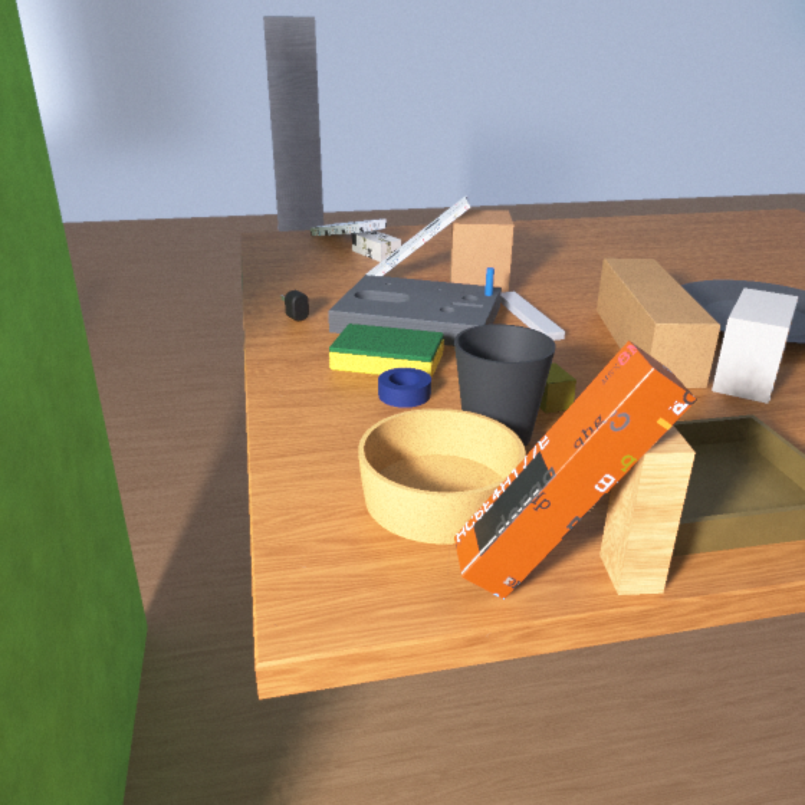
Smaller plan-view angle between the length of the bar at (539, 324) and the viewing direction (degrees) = 16
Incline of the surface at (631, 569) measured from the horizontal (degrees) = 90
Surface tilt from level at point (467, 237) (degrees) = 90
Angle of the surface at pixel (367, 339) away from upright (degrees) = 90
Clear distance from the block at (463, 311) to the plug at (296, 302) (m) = 0.039
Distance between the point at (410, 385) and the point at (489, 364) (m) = 0.138
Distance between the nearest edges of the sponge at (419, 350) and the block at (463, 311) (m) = 0.026
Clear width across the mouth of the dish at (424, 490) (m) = 0.119
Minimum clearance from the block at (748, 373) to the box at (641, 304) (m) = 0.006
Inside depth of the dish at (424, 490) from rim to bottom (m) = 0.041
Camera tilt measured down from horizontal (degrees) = 28
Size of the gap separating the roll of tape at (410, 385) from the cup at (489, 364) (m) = 0.056
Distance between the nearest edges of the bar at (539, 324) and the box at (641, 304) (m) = 0.060
